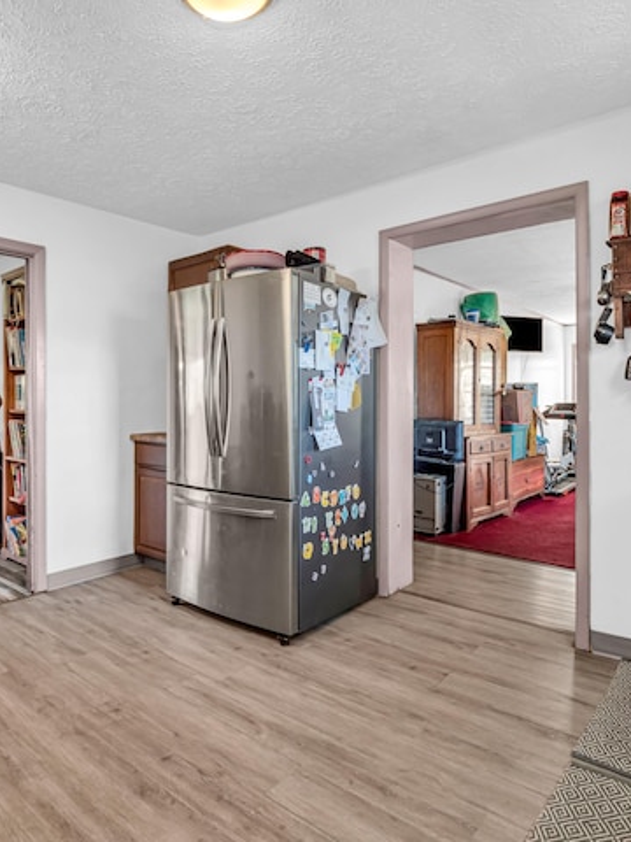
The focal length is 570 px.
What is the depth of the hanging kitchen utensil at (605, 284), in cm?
257.8
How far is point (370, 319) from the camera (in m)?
3.205
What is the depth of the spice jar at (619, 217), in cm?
250.4
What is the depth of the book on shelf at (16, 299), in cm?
428.9
